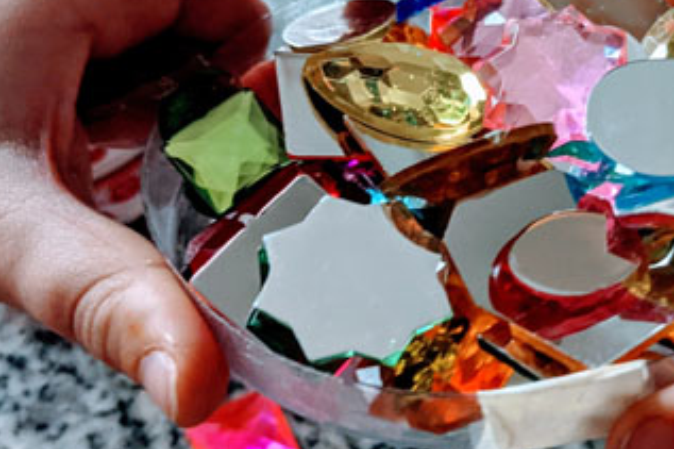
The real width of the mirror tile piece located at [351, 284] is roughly 0.030 m.
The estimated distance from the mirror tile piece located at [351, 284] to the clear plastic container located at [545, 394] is 0.040 m.
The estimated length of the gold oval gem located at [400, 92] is 0.032 m.
